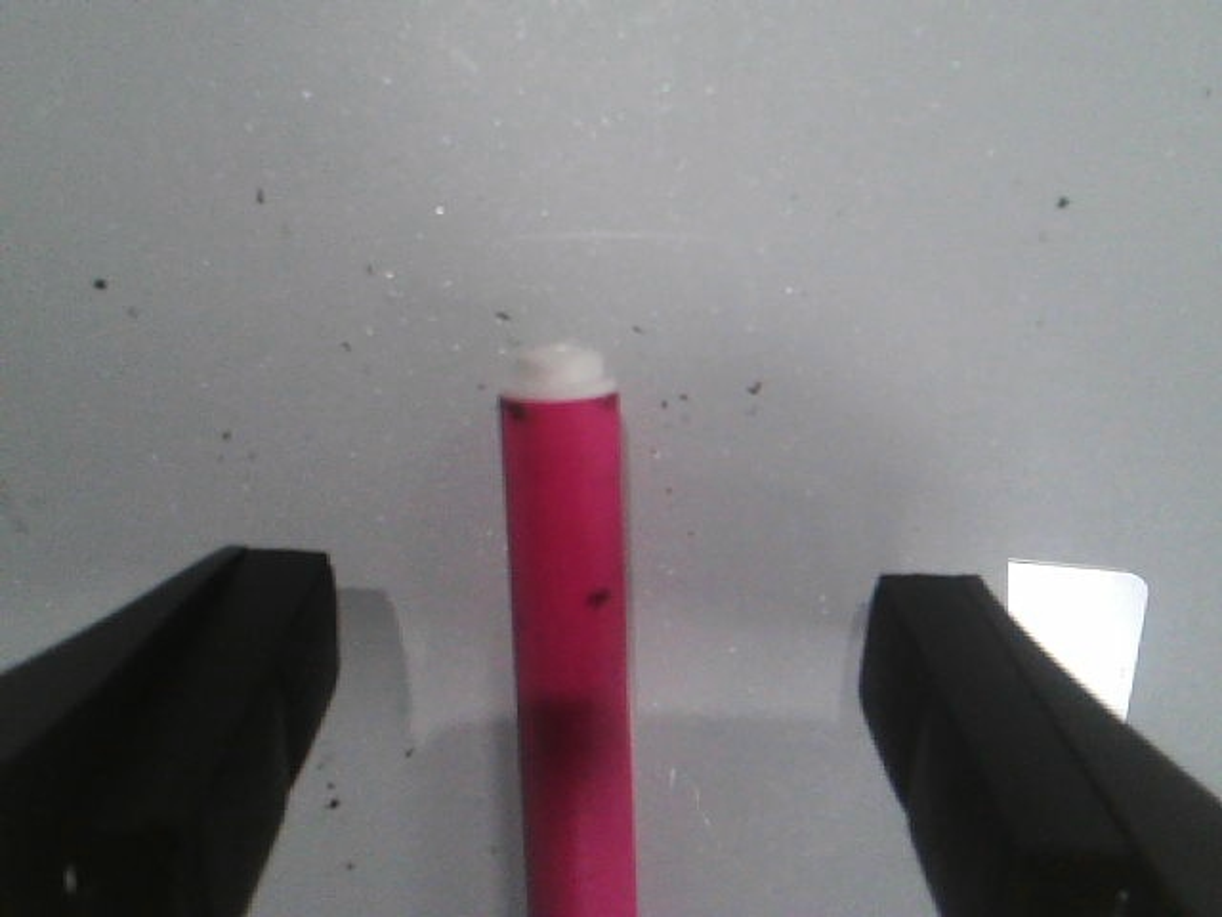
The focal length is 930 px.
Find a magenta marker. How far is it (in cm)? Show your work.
Pixel: (562, 400)
Opposite edges: (513, 634), (626, 629)
Span in the image = sqrt((626 - 513)**2 + (634 - 629)**2) = 113 px
Physical span ~ 1.5 cm
Distance = focal length * physical span / span in the image = 930 * 1.5 / 113 = 12.3 cm
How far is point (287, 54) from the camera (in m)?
0.13
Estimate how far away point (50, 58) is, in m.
0.13
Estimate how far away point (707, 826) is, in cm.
13.5
